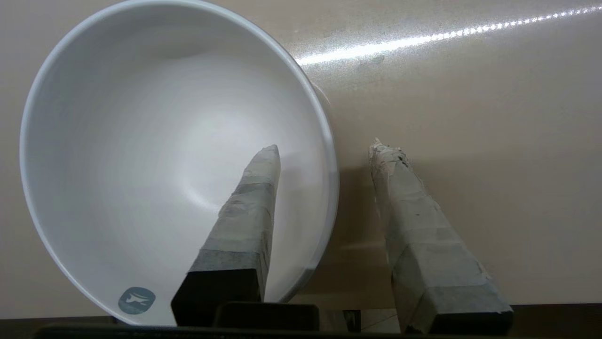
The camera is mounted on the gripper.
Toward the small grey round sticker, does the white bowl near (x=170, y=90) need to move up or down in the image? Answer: Down.
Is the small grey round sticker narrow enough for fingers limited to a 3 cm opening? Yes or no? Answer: Yes.
